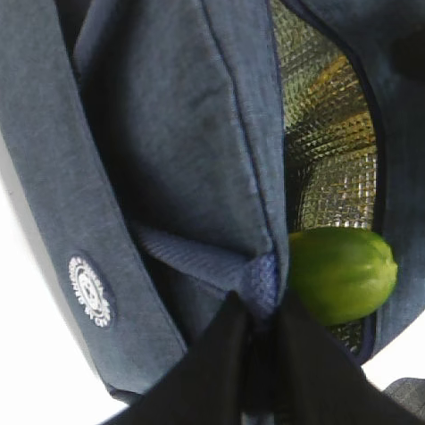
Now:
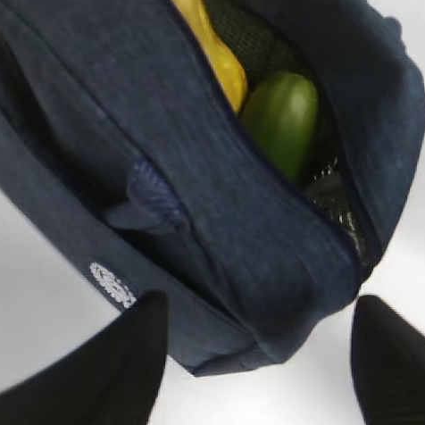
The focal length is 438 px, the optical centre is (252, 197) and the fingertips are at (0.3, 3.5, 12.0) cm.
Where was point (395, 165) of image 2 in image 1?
[422, 280]
